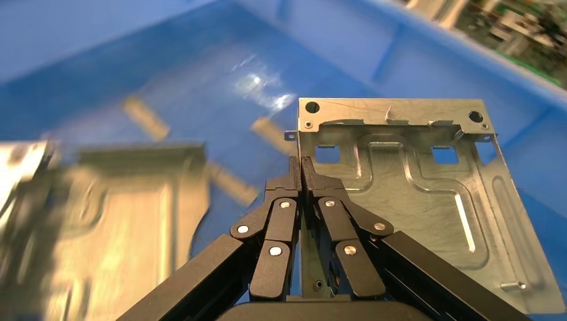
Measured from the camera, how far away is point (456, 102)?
18.3cm

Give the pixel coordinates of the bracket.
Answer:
(414,194)

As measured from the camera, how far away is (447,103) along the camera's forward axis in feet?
0.599
